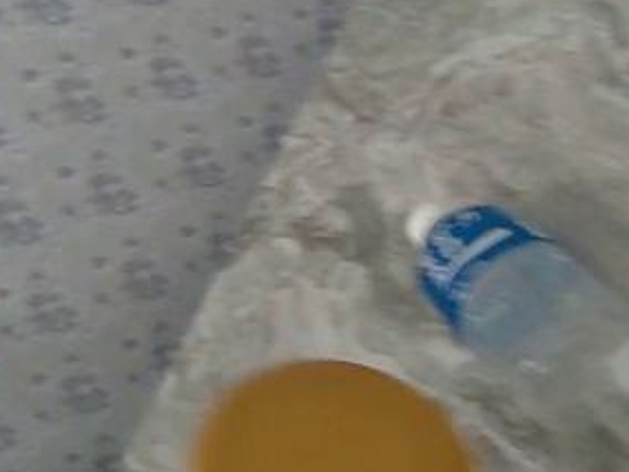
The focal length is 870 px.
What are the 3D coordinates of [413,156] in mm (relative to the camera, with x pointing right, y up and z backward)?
(69, 57, -607)

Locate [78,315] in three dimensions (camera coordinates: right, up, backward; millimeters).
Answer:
(-210, -70, -769)

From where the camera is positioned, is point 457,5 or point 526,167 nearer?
point 526,167

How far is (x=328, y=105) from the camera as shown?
0.721m

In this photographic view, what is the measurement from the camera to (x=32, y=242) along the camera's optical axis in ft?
2.405

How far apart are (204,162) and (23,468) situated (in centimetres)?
31.7

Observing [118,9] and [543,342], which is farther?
[118,9]

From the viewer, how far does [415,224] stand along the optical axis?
22.51 inches

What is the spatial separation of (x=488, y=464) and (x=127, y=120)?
1.469 ft

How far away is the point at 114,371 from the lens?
79.8cm

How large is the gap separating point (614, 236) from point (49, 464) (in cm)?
55.7

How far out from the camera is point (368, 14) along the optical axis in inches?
28.88

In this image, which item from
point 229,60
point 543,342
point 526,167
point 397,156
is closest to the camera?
point 543,342

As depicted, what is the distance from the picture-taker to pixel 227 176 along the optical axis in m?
0.811

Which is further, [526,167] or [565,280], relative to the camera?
[526,167]

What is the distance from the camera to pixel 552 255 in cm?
44.0

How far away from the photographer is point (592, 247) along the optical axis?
45.6 cm

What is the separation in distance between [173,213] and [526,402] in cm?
43.0

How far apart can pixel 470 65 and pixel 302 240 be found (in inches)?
7.30

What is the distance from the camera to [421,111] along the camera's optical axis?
618 millimetres

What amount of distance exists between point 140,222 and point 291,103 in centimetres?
18.4

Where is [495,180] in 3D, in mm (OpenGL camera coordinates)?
(110, 35, -532)

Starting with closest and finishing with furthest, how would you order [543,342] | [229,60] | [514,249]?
[514,249], [543,342], [229,60]
